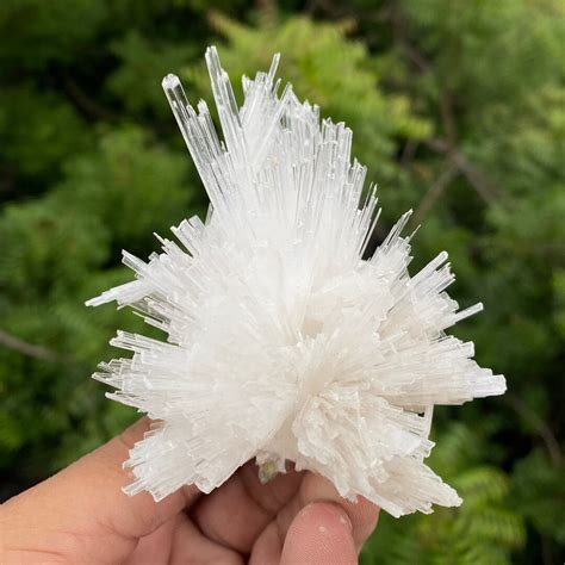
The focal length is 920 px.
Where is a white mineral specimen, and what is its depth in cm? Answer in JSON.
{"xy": [287, 316], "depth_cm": 20.3}
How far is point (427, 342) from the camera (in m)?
0.207
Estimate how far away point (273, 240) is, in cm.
20.5
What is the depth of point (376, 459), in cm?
19.4
